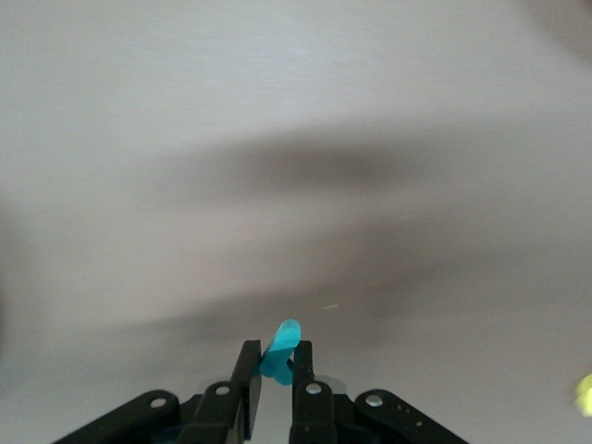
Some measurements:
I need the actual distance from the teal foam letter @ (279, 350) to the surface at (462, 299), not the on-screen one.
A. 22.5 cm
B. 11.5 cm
B
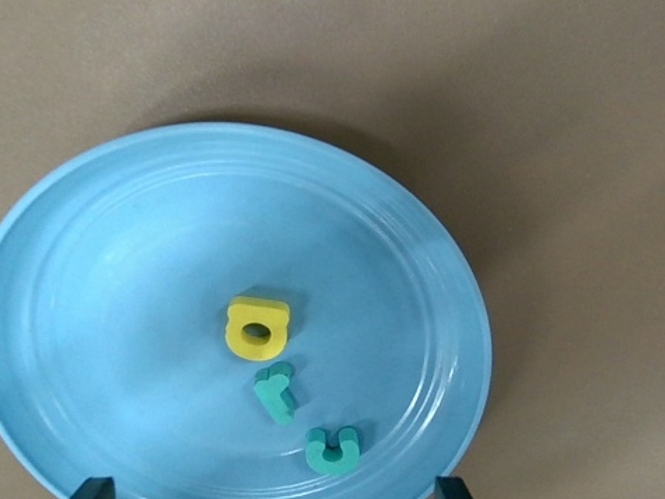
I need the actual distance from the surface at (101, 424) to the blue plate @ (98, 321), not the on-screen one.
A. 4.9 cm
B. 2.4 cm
A
